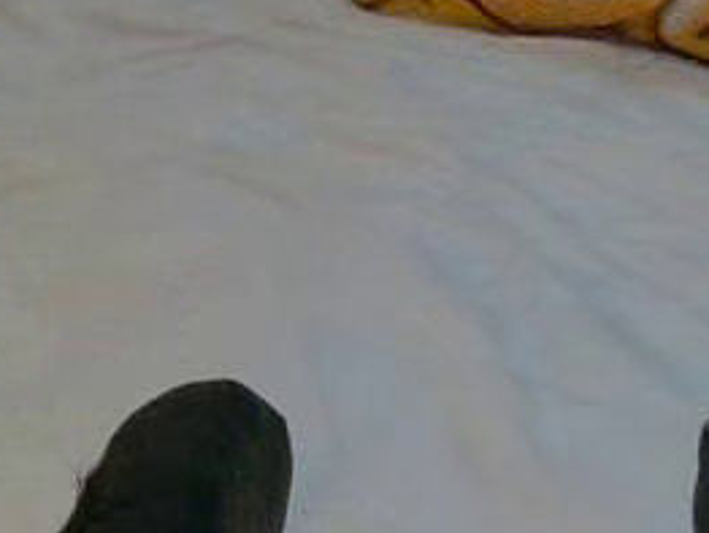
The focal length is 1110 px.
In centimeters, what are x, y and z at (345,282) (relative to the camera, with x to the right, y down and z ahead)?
(-0.4, 0.9, 49.9)

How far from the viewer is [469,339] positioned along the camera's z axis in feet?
1.49

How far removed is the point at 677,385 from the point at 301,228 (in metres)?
0.20

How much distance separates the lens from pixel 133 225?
560mm

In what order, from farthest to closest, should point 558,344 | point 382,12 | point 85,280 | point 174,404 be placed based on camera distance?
point 382,12 > point 85,280 > point 558,344 > point 174,404

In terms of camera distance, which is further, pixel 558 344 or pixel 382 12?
pixel 382 12

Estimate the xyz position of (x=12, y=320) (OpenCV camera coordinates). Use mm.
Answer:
(-152, 26, 501)

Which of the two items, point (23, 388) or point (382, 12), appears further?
point (382, 12)

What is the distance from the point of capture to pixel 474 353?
447mm

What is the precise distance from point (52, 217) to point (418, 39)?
26.6 cm

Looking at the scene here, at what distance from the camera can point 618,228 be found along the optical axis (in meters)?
0.51

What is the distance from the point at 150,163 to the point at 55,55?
7.55 inches

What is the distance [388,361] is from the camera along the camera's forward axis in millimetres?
450

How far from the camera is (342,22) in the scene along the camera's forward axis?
753 mm

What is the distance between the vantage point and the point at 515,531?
0.37 m

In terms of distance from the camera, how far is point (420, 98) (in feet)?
2.11

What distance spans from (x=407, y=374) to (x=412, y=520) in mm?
77

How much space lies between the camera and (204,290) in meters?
0.51

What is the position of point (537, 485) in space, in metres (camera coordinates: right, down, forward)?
(0.065, 0.078, 0.383)

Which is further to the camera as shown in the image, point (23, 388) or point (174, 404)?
point (23, 388)

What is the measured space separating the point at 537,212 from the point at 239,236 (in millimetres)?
143

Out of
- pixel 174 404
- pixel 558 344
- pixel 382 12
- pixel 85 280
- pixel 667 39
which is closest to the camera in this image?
pixel 174 404

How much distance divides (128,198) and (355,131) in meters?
0.13
